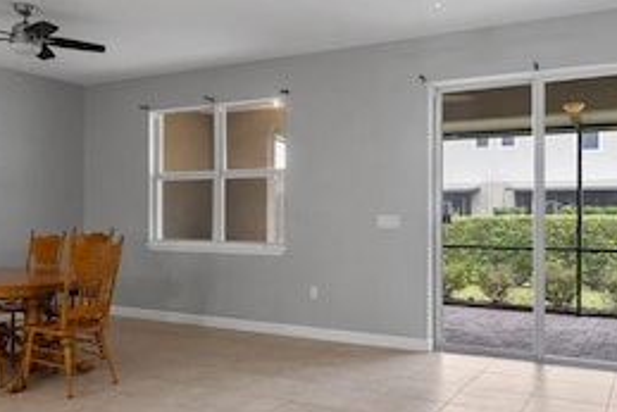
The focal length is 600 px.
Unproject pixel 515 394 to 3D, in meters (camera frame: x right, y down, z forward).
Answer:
(1.39, 1.26, 3.93)

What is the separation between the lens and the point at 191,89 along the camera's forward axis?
667 cm

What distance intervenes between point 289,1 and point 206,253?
3.08 m

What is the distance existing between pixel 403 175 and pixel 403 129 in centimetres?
41

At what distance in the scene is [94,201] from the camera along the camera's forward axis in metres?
7.38

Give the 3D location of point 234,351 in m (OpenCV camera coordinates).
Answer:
(-0.64, 1.28, 5.20)

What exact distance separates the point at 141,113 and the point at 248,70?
60.7 inches

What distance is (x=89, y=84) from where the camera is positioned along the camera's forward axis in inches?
289

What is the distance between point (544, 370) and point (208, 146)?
13.6 ft

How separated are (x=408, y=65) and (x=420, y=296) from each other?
2072mm

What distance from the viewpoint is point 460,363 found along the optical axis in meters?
4.76

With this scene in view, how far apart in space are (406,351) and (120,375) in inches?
94.3

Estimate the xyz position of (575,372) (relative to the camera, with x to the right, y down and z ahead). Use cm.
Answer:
(202, 126, 445)

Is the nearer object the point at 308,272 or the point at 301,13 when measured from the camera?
the point at 301,13

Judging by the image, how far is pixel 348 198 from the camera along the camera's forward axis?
5.65m

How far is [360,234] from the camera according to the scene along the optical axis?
557 cm

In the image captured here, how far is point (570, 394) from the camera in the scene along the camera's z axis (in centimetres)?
394

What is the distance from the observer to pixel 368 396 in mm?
3895

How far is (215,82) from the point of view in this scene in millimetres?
6513
